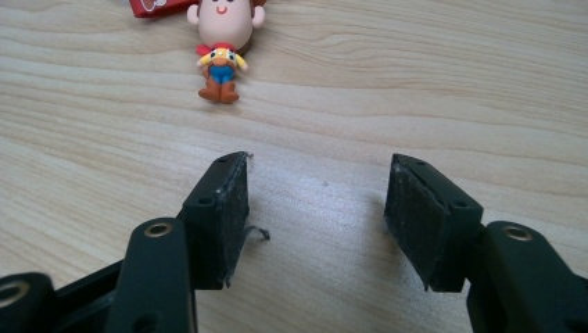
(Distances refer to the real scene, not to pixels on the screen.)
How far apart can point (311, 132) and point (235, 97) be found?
0.118 ft

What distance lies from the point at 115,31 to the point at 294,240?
144 millimetres

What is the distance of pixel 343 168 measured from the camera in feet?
0.390

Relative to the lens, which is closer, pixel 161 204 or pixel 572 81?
pixel 161 204

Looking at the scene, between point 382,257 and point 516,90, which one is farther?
point 516,90

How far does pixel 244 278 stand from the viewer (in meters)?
0.099

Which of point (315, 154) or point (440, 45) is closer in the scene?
point (315, 154)

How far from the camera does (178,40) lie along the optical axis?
15.4cm

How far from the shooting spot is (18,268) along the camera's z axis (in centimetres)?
9.9

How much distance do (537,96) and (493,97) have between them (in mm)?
22

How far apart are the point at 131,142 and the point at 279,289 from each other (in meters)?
0.084

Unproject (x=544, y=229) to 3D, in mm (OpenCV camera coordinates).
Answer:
(92, 23, 109)

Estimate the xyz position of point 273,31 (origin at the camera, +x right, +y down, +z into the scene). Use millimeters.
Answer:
(-10, -72, 159)

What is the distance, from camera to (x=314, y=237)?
105 millimetres

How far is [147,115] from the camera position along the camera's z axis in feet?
0.426

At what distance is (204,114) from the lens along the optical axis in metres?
0.131

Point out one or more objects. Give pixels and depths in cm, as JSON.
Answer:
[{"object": "small figure toy", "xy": [222, 53], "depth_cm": 13.0}]

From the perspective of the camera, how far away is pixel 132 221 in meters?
0.107
